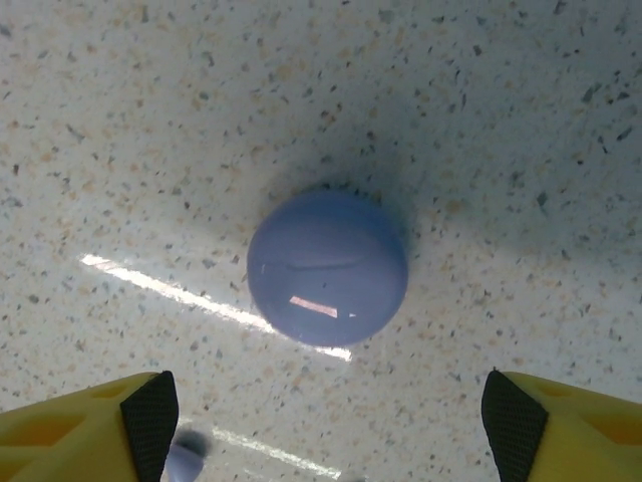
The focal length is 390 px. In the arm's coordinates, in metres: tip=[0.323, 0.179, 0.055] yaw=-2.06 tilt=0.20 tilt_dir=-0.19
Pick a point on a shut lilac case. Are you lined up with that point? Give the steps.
Shut lilac case: at (327, 266)
Spot straight below the gripper: (333, 335)
Error right in the picture ≈ -0.001 m
Error up in the picture ≈ 0.022 m
Picture right, in the arm's axes = (cos(yaw), sin(yaw)) = (cos(-2.06), sin(-2.06)) = (-0.470, -0.883)
Picture up, in the arm's axes = (-sin(yaw), cos(yaw)) = (0.883, -0.470)
Move = error right · picture right + error up · picture up = -0.001 · (-0.470, -0.883) + 0.022 · (0.883, -0.470) = (0.020, -0.009) m
Target = tip + move = (0.323, 0.179) + (0.020, -0.009) = (0.343, 0.170) m
Length of the move = √(0.020² + (-0.009)²) = 0.022 m
Lined up (within 0.02 m)? 0.022 ≥ 0.02, so no
